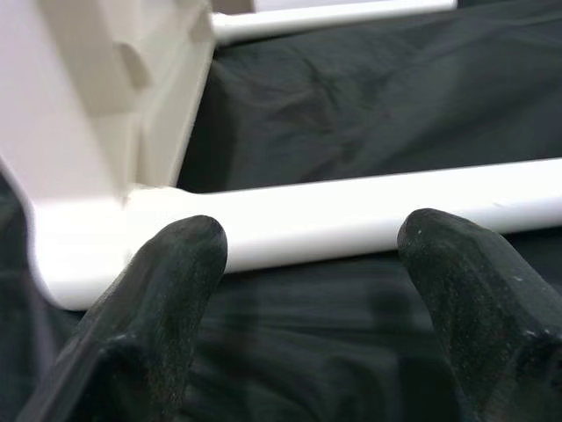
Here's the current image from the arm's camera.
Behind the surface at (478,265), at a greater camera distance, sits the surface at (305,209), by 8.5 centimetres.
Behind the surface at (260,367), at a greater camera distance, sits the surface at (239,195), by 2.5 centimetres.
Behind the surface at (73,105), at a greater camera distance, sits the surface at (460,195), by 4.7 centimetres.
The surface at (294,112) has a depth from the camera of 31.8 centimetres.
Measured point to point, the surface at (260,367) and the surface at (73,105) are 11.0 centimetres apart.
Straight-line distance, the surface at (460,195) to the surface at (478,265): 10.2 centimetres.
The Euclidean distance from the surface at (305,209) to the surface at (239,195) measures 2.9 centimetres.
